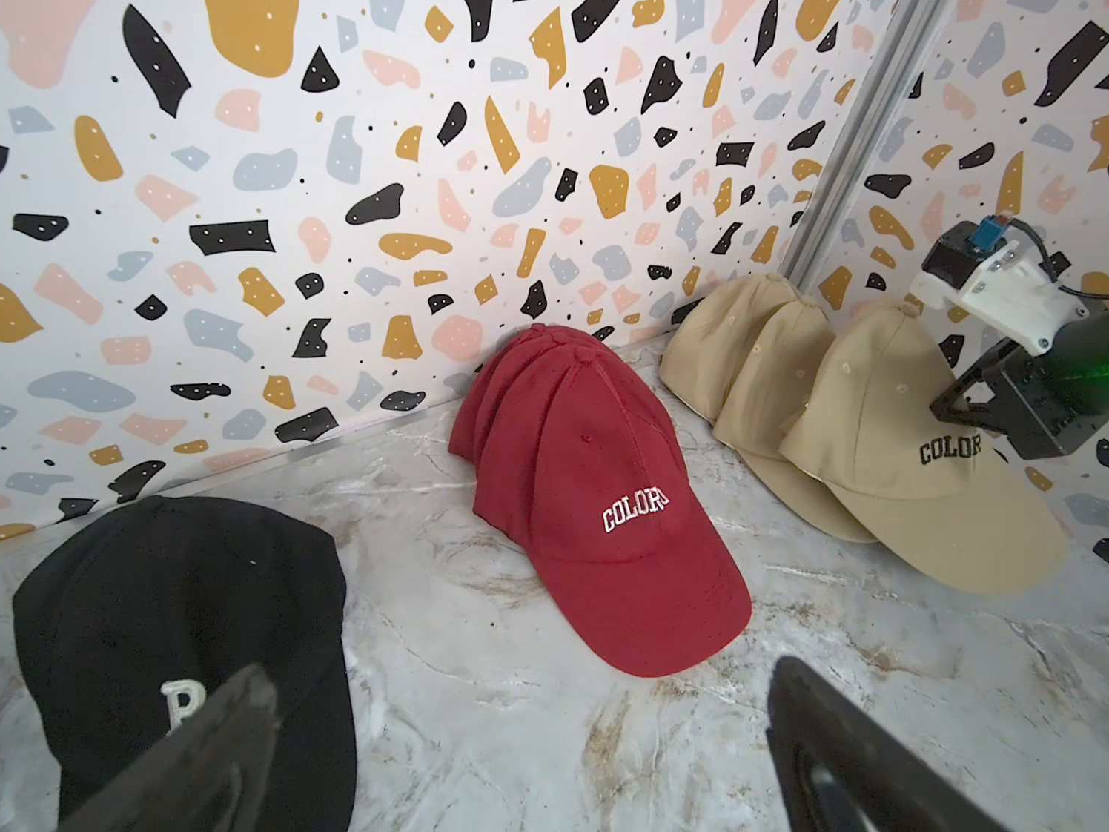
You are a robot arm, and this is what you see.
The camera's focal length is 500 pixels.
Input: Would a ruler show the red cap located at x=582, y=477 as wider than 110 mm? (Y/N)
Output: Y
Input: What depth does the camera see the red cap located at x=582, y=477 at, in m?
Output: 0.387
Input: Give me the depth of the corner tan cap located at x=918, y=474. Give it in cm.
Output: 41.1
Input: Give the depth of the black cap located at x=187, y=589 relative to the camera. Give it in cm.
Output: 29.3
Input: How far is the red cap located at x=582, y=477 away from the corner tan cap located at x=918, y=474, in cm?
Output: 28.3
